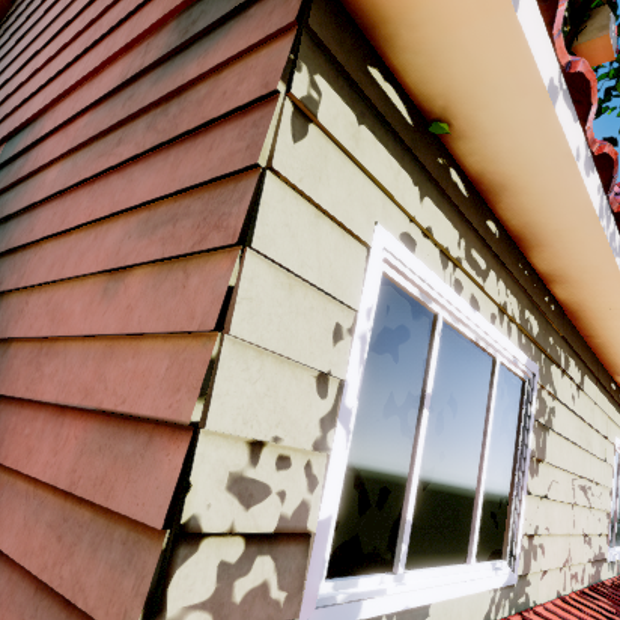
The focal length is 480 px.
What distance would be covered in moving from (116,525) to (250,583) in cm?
39

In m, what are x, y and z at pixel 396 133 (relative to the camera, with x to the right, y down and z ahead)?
(0.35, -0.68, 1.93)

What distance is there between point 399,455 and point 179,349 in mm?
1044

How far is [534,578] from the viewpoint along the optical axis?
2991 mm

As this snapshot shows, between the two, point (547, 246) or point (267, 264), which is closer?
point (267, 264)

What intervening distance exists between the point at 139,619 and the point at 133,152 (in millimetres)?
1687

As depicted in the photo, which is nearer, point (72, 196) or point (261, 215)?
point (261, 215)

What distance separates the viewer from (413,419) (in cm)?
203

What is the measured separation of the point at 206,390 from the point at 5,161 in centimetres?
312

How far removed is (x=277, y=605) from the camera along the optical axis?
134cm

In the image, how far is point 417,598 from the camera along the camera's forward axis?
1881mm

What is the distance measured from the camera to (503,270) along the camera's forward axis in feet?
8.93

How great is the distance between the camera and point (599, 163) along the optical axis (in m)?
2.58

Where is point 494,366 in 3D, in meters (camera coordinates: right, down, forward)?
(1.07, 0.33, 2.66)

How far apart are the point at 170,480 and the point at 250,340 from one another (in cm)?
41

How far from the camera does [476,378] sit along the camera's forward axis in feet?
8.25

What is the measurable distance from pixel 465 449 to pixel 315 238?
1.50m

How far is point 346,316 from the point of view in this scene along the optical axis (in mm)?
1664

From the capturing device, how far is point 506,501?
2778 millimetres

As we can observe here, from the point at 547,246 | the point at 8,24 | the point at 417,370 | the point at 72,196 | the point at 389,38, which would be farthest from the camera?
the point at 8,24

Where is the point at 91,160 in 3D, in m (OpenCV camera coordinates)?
(-0.98, -0.66, 2.43)

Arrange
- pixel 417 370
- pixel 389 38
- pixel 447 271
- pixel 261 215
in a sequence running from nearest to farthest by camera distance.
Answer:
pixel 261 215 < pixel 389 38 < pixel 417 370 < pixel 447 271

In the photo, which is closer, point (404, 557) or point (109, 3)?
point (404, 557)
